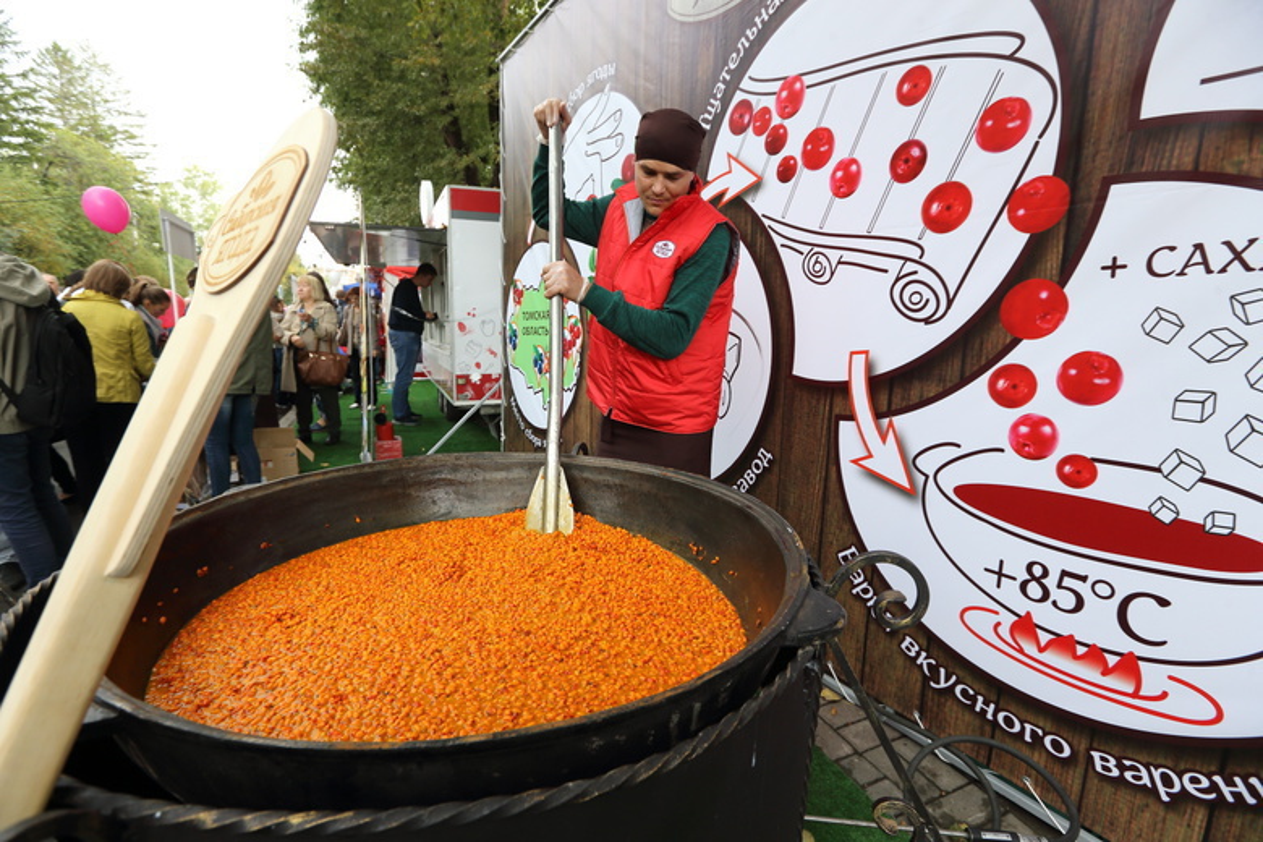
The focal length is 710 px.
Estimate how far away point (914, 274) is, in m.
1.86
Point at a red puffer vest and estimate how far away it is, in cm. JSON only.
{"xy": [650, 289], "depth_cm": 178.2}
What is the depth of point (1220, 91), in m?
1.30
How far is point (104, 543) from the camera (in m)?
0.74
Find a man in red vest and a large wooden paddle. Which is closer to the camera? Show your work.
Man in red vest: at (651, 293), depth: about 178.2 cm
Large wooden paddle: at (552, 480), depth: about 161.1 cm
Comparison: 161.1 < 178.2
Answer: large wooden paddle
